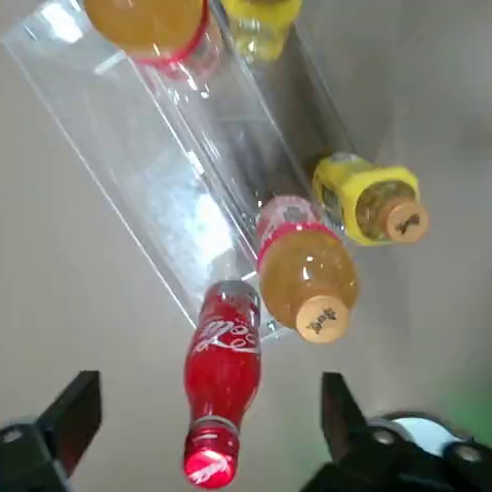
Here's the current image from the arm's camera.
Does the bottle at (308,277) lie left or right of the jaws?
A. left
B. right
B.
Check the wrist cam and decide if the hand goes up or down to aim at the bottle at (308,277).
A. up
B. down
A.
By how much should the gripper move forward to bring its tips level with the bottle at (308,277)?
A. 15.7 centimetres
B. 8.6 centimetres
B.
